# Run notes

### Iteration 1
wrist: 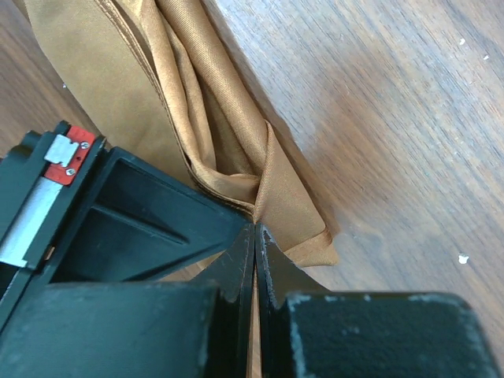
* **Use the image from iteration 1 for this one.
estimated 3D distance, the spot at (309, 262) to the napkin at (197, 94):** 0.106 metres
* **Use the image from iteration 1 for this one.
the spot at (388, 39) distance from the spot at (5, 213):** 0.160 metres

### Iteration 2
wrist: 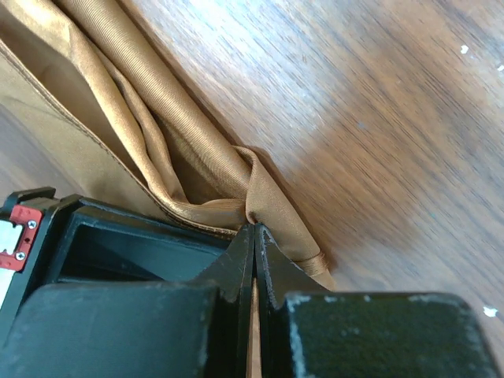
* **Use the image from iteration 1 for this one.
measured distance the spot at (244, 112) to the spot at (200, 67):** 0.032 metres
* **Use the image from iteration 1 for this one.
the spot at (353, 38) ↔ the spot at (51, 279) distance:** 0.159 metres
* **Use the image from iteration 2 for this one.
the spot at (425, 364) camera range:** 0.029 metres
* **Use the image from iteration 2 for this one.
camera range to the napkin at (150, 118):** 0.142 metres
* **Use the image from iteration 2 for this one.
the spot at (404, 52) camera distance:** 0.100 metres
